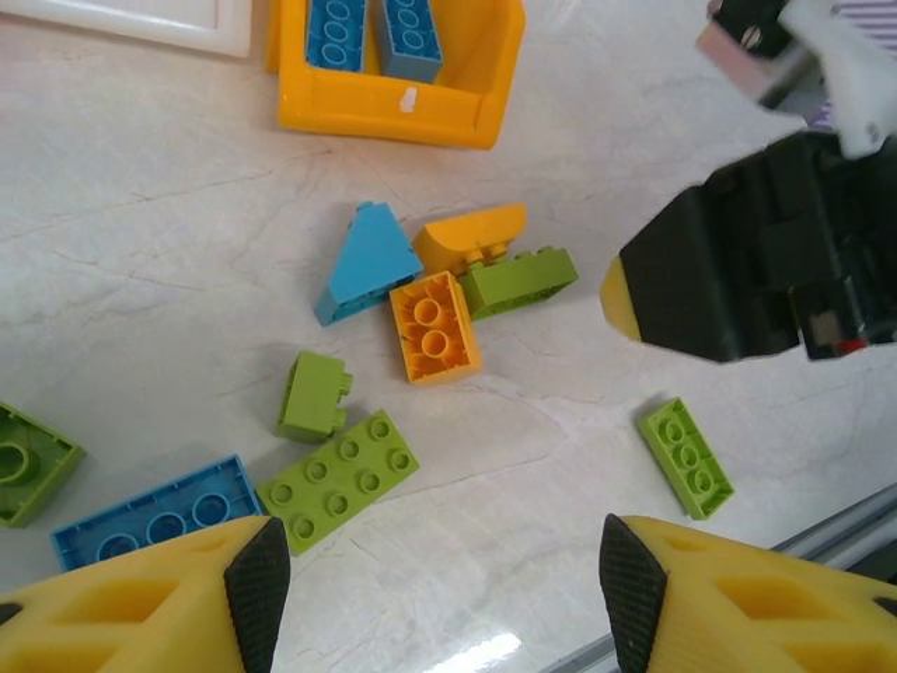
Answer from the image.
Q1. How far is the orange-yellow bin at (456, 111) from the fingertips, broken down into sideways, up-down and forward-back?
(a) 1 centimetre right, 5 centimetres down and 25 centimetres forward (b) 1 centimetre right, 5 centimetres up and 25 centimetres forward
A1. (b) 1 centimetre right, 5 centimetres up and 25 centimetres forward

Q2. left or right of the gripper, the lime green brick at (328, 487)?
(a) left (b) right
A2. (a) left

Q3. Euclidean distance, fingertips → the orange block at (440, 351)?
(a) 67 centimetres (b) 17 centimetres (c) 43 centimetres (d) 27 centimetres
A3. (b) 17 centimetres

Q4. how far in front of the tool tip is the lime green brick at (328, 487), along the approach
(a) 3 centimetres (b) 6 centimetres (c) 11 centimetres (d) 2 centimetres
A4. (c) 11 centimetres

